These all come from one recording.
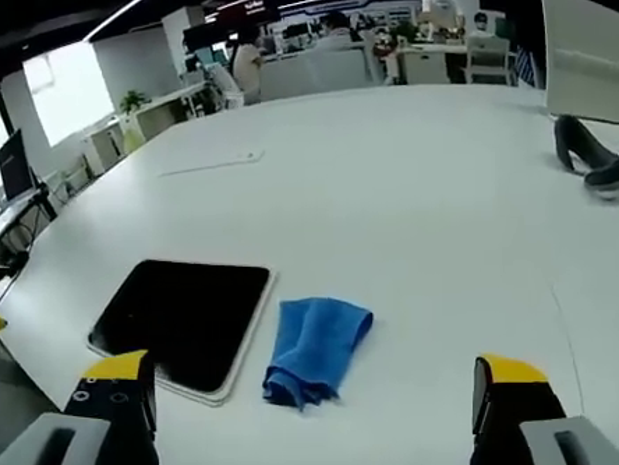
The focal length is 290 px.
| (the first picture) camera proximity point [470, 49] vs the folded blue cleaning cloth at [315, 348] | The folded blue cleaning cloth at [315, 348]. |
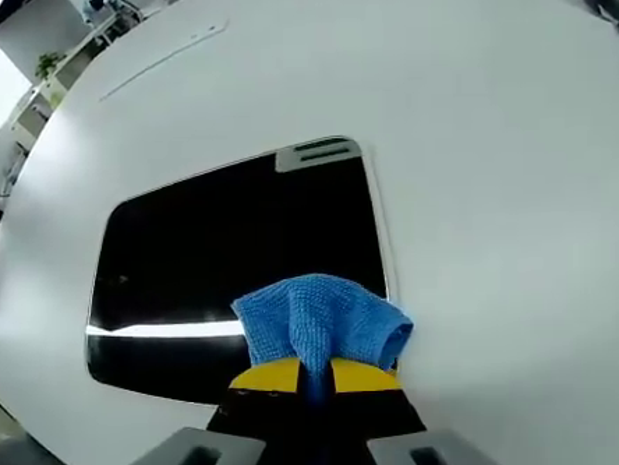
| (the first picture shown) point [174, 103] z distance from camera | 4181 millimeters. |
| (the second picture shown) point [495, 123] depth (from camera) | 170 millimeters. |
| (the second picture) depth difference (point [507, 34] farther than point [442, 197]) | 56 millimeters. |
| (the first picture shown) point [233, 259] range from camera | 368 millimeters. |
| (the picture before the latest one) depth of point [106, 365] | 82 millimeters. |
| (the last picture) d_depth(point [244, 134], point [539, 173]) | 78 millimeters. |
